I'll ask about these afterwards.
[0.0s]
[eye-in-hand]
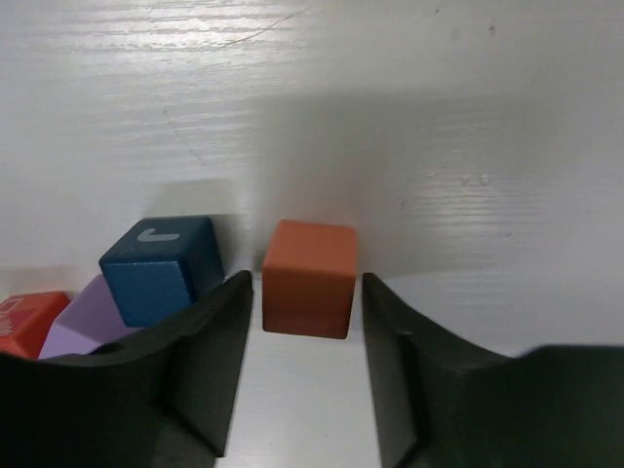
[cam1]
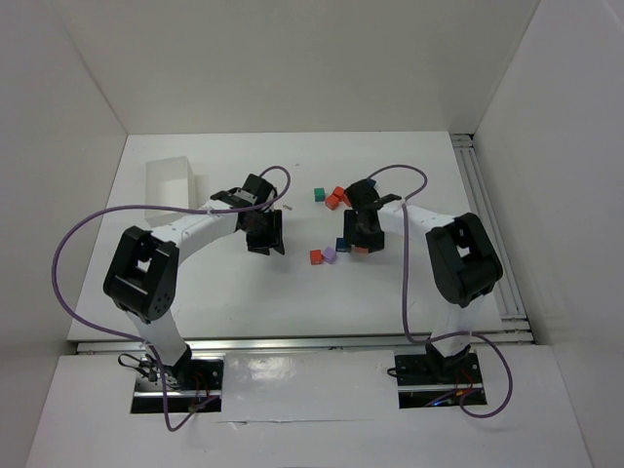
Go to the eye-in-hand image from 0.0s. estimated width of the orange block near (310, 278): 1.1 in.
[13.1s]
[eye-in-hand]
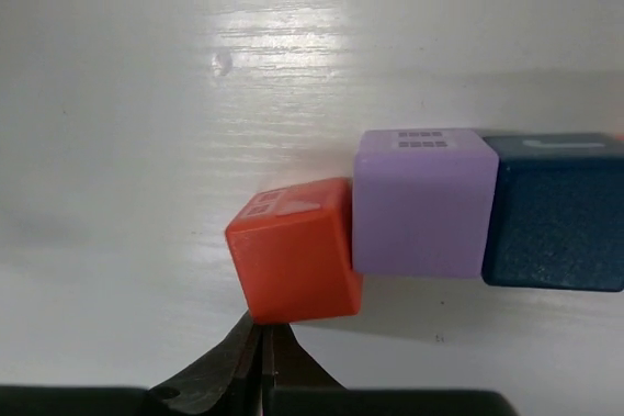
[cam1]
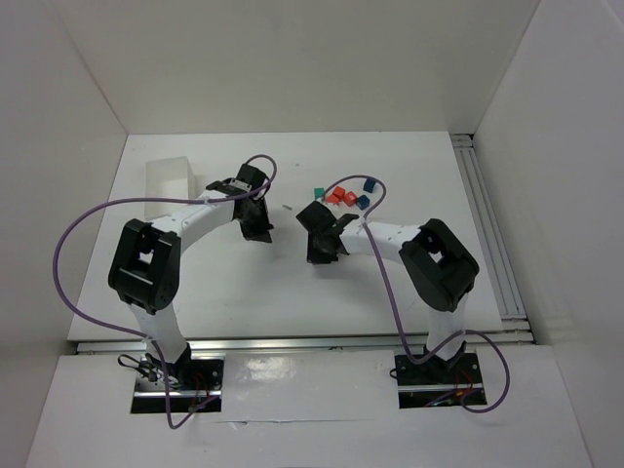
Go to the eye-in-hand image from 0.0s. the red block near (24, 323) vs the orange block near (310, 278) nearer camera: The orange block.
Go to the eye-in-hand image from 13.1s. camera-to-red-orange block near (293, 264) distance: 4.2 in.
